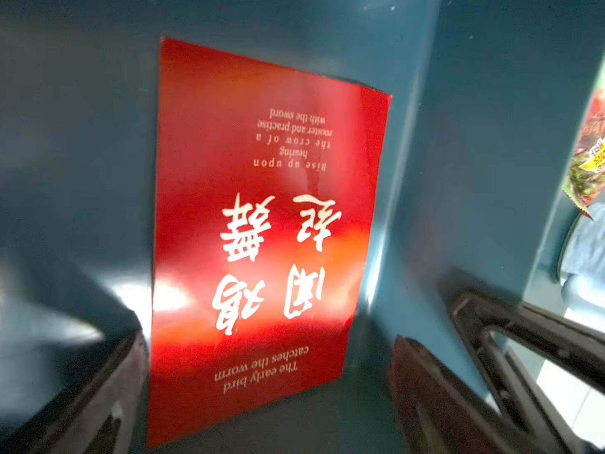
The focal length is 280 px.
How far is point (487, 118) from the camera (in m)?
0.11
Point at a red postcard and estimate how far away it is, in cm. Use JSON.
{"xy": [272, 136], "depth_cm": 9.8}
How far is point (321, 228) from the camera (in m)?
0.12
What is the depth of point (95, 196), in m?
0.08
